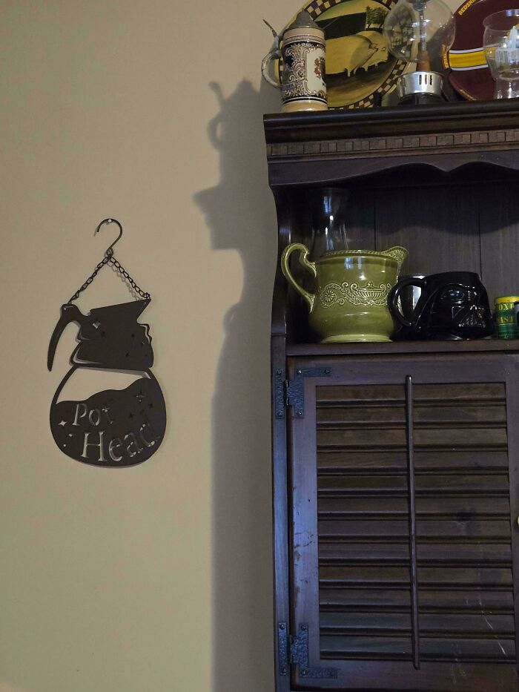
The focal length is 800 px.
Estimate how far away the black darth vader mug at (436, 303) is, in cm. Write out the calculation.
Endpoints: (388, 307), (489, 305)
True span ≈ 18.6 cm
Span in pixels = sqrt((489 - 388)^2 + (307 - 305)^2) = 101 px
Depth = focal length * true span / span in pixels = 800 * 18.6 / 101 = 147.3 cm
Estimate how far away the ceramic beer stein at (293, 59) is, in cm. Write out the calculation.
Endpoints: (303, 10), (307, 111)
True span ≈ 19.1 cm
Span in pixels = sqrt((307 - 303)^2 + (111 - 10)^2) = 101 px
Depth = focal length * true span / span in pixels = 800 * 19.1 / 101 = 151.3 cm
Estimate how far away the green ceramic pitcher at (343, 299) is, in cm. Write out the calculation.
Endpoints: (280, 257), (406, 257)
True span ≈ 23.3 cm
Span in pixels = 406 - 280 = 126 px
Depth = focal length * true span / span in pixels = 800 * 23.3 / 126 = 147.9 cm
